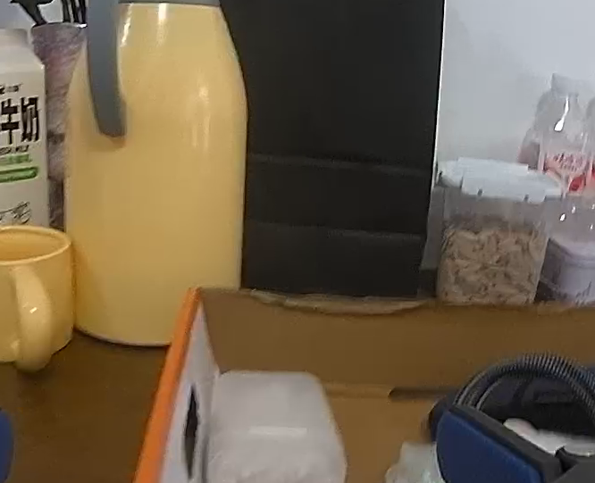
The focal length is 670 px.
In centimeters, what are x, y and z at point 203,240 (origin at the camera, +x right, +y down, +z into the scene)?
(-6.9, -0.1, 48.5)

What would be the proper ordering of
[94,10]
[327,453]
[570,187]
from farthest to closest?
[570,187]
[94,10]
[327,453]

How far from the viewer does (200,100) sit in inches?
18.06

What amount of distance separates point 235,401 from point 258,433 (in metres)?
0.03

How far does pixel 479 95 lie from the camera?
0.70 meters

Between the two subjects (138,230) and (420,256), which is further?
(420,256)

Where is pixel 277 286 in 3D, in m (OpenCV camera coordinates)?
(-0.019, 0.042, 0.624)

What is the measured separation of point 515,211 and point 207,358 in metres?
0.33

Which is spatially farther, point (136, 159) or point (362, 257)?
point (362, 257)

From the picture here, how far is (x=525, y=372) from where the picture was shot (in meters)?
0.30

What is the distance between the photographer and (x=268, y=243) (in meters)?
0.61

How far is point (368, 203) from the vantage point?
1.993ft

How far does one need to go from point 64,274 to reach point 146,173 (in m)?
0.09

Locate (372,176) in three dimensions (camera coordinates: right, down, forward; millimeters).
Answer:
(69, -59, 602)

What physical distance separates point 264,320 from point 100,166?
6.26 inches

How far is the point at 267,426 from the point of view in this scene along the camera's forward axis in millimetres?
314

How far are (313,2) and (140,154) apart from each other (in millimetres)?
232

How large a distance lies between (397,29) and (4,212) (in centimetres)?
38.0

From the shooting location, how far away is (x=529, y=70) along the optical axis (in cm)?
68.9

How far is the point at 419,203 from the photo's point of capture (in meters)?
0.61

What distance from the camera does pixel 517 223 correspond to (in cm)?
59.3

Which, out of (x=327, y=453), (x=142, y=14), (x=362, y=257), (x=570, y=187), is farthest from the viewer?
(x=570, y=187)

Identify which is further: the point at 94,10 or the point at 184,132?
the point at 184,132
